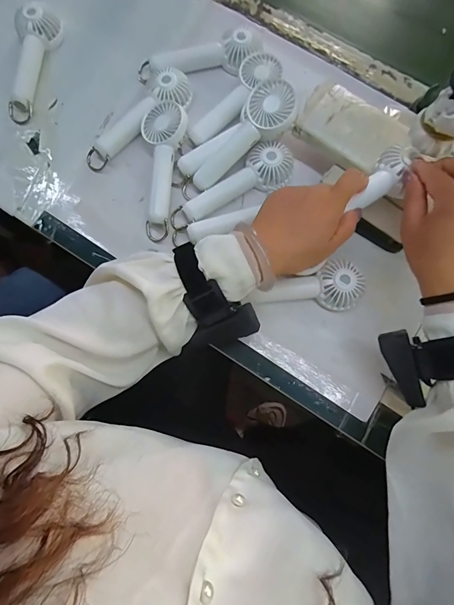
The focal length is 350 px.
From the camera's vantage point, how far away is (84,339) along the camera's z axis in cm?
30.0

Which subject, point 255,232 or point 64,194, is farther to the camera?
point 64,194

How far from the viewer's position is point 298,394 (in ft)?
1.282

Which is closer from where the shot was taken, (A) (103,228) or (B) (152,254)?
(B) (152,254)

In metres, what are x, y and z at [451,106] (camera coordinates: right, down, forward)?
(0.188, -0.164, 0.293)

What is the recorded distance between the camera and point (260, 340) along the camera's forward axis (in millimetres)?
401

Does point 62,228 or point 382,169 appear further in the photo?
point 62,228

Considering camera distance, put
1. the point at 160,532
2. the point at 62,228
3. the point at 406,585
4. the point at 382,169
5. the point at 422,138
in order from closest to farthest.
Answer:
the point at 160,532 < the point at 406,585 < the point at 422,138 < the point at 382,169 < the point at 62,228

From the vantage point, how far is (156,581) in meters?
0.188

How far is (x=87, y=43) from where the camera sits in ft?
1.564

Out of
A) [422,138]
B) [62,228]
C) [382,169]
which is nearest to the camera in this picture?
[422,138]

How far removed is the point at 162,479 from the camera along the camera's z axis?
0.238 meters

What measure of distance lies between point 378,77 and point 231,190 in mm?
266

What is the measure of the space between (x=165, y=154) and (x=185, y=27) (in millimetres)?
225

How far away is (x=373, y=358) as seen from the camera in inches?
15.43

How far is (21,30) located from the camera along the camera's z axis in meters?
0.462

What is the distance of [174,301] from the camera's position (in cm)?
30.8

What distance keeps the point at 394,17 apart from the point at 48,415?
0.698 m

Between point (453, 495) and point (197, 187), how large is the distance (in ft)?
1.299

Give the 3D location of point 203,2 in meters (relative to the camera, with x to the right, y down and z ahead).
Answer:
(-0.034, -0.429, 0.501)

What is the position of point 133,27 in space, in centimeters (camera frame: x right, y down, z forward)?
(-12.9, -37.9, 48.2)

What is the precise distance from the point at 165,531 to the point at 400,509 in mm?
224

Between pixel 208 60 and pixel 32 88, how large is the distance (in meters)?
0.235
